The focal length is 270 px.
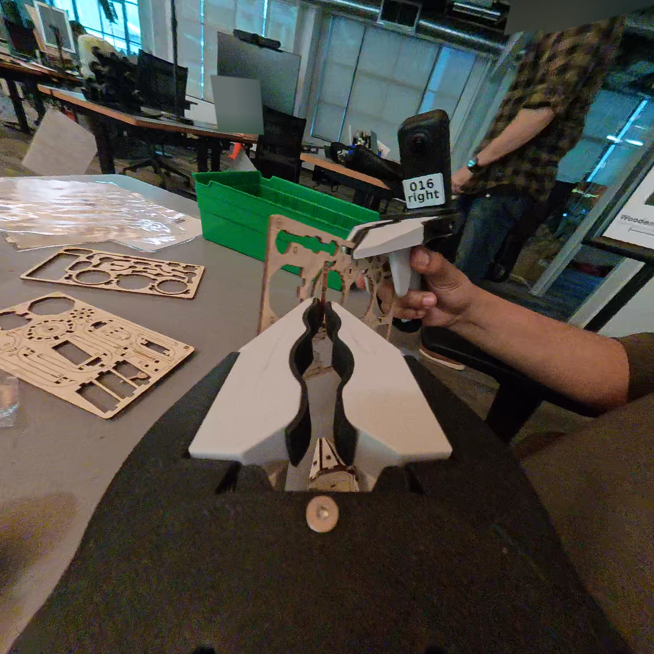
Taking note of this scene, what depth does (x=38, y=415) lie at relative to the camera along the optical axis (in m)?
0.190

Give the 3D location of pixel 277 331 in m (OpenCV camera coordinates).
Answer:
(-0.019, 0.002, 0.106)

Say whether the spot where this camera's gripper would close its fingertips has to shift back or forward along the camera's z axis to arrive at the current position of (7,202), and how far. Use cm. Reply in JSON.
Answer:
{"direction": "forward", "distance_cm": 25.6}

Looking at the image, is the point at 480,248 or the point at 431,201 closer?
the point at 431,201

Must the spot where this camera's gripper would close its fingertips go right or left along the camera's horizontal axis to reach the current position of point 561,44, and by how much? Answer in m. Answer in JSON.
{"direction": "right", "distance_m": 0.826}

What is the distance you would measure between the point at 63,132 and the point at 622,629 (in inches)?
117.83

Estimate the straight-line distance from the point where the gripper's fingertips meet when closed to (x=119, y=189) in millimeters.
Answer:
659

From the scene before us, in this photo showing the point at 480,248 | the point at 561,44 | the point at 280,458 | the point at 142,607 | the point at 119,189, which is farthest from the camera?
the point at 480,248

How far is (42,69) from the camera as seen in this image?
289.4 cm

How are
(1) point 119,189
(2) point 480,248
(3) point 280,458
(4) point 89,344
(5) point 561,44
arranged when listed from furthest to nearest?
(2) point 480,248
(5) point 561,44
(1) point 119,189
(4) point 89,344
(3) point 280,458

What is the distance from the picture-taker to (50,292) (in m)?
0.286

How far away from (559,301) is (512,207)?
9.229 ft

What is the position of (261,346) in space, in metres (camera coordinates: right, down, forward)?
(-0.023, 0.007, 0.098)

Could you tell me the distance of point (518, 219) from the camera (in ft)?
4.718

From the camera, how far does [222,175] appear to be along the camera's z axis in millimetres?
488

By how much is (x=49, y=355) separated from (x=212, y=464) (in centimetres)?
25.7

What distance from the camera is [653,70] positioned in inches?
140.08

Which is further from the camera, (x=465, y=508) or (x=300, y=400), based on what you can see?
(x=300, y=400)

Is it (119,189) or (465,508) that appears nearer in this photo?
(465,508)

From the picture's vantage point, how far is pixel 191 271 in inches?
15.14

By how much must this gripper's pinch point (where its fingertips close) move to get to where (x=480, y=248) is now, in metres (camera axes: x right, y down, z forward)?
(0.794, -0.393, 1.264)

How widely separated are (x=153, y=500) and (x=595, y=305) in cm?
327.9

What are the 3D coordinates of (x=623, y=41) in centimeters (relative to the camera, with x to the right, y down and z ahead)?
(368.3, -354.3, 340.4)

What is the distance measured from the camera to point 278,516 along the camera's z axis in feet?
0.163

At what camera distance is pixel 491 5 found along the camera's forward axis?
11.394ft

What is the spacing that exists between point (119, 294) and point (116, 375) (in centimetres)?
12.8

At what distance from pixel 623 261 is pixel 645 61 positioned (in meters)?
3.527
